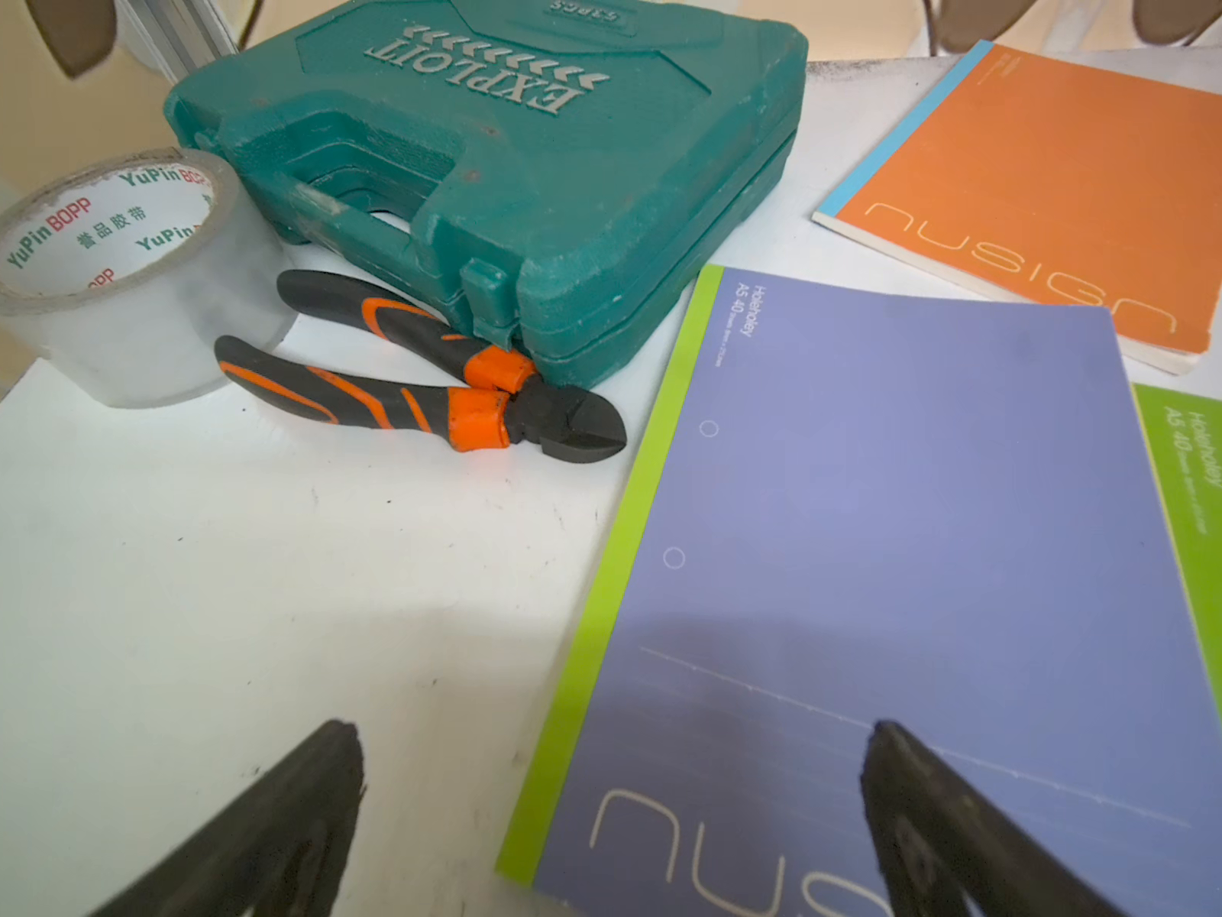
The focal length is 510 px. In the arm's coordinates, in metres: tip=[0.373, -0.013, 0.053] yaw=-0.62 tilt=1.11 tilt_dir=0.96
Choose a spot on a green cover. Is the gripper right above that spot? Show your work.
Green cover: at (525, 838)
Going straight down, the gripper lands at: (617, 775)
Offset right in the picture ~ -0.022 m
Offset up in the picture ~ -0.012 m
Picture right, in the arm's axes = (cos(yaw), sin(yaw)) = (cos(-0.62), sin(-0.62)) = (0.814, -0.581)
Picture up, in the arm's axes = (-sin(yaw), cos(yaw)) = (0.581, 0.814)
Move = offset right * picture right + offset up * picture up = -0.022 * (0.814, -0.581) + (-0.012) * (0.581, 0.814) = (-0.025, 0.003) m
Goal = tip + move = (0.373, -0.013) + (-0.025, 0.003) = (0.348, -0.010) m
Length of the move = sqrt((-0.025)**2 + 0.003**2) = 0.025 m
Lined up (within 0.02 m)? 0.025 >= 0.02, so no
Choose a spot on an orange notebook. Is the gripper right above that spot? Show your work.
Orange notebook: at (1059, 183)
Going straight down, the gripper lands at: (617, 775)
Offset right in the picture ~ 0.214 m
Offset up in the picture ~ 0.227 m
Picture right, in the arm's axes = (cos(yaw), sin(yaw)) = (cos(-0.62), sin(-0.62)) = (0.814, -0.581)
Picture up, in the arm's axes = (-sin(yaw), cos(yaw)) = (0.581, 0.814)
Move = offset right * picture right + offset up * picture up = 0.214 * (0.814, -0.581) + 0.227 * (0.581, 0.814) = (0.306, 0.060) m
Goal = tip + move = (0.373, -0.013) + (0.306, 0.060) = (0.679, 0.047) m
Length of the move = sqrt(0.306**2 + 0.060**2) = 0.312 m
Lined up (within 0.02 m)? 0.312 >= 0.02, so no
